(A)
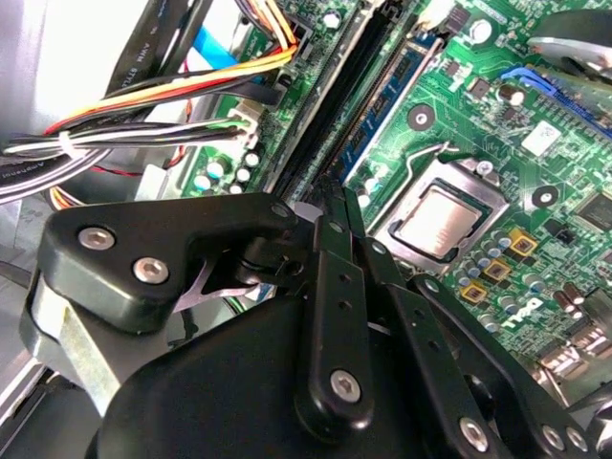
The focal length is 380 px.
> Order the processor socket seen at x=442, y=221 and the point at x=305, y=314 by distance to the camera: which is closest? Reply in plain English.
The point at x=305, y=314, by the look of it.
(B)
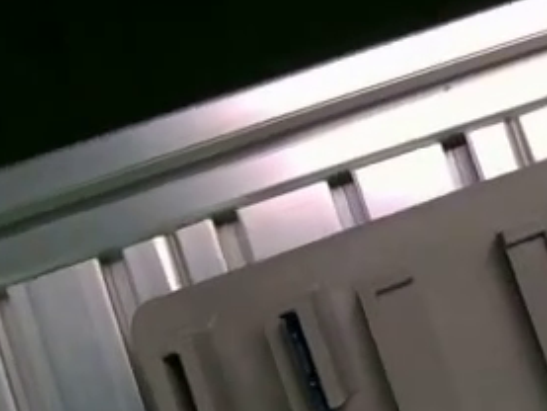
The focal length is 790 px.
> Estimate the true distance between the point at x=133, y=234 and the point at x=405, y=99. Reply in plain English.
It's about 9.9 cm.
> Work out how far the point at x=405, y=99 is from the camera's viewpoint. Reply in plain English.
Estimated at 26.1 cm.
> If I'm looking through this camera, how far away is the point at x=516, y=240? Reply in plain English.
The depth is 22.8 cm.
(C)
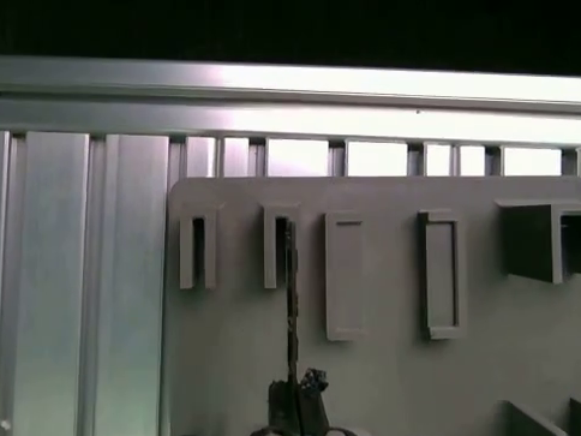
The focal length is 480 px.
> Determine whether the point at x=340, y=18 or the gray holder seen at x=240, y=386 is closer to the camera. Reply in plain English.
The gray holder seen at x=240, y=386 is nearer.
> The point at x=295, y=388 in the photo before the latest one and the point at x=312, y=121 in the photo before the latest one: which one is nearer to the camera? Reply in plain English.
The point at x=295, y=388 in the photo before the latest one, I think.
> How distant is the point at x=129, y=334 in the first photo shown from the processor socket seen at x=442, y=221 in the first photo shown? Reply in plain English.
About 15.4 cm, straight-line.
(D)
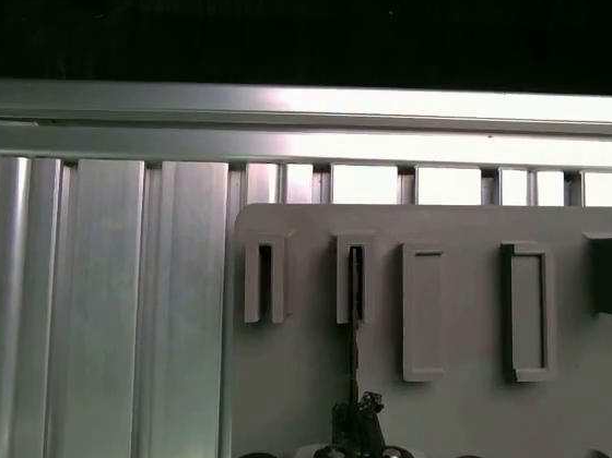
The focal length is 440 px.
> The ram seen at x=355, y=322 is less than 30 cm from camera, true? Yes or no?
yes
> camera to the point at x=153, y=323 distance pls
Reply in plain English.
Around 19.8 cm.
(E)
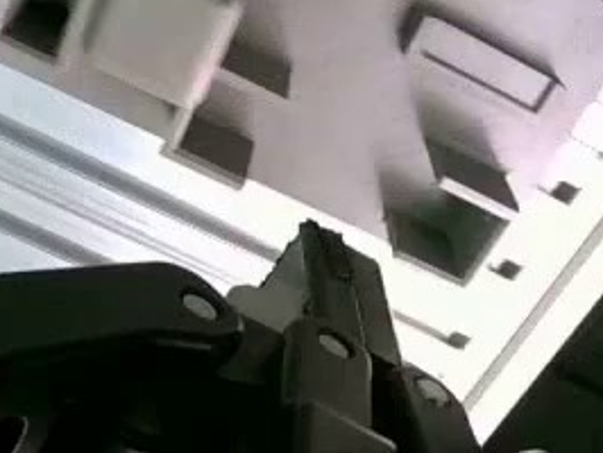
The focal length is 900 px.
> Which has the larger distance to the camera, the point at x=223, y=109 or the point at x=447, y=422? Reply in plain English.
My answer is the point at x=223, y=109.
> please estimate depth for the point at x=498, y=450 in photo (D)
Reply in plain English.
It's about 18.8 cm away.
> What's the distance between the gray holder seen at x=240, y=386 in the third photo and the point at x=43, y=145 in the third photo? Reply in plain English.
15.0 cm
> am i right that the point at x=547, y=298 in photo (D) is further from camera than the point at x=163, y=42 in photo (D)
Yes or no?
no
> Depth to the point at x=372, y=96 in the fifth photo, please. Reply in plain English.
35.5 cm.
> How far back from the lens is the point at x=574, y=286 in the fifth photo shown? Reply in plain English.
38.8 cm, roughly.
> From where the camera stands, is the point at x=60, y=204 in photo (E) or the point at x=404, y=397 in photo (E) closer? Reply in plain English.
The point at x=404, y=397 in photo (E) sits closer.
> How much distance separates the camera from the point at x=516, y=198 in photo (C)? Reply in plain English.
It's roughly 23.9 cm from the lens.
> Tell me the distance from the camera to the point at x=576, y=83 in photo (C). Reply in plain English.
24.7 cm or so.
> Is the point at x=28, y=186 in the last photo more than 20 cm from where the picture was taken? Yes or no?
yes
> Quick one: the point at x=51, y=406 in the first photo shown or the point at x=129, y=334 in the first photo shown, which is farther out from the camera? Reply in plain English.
I'd go with the point at x=51, y=406 in the first photo shown.
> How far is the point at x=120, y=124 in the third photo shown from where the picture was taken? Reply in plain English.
About 22.7 cm.
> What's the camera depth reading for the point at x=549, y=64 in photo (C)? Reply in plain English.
Maybe 109.2 cm.
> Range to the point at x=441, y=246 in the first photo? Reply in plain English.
19.4 cm from the camera.
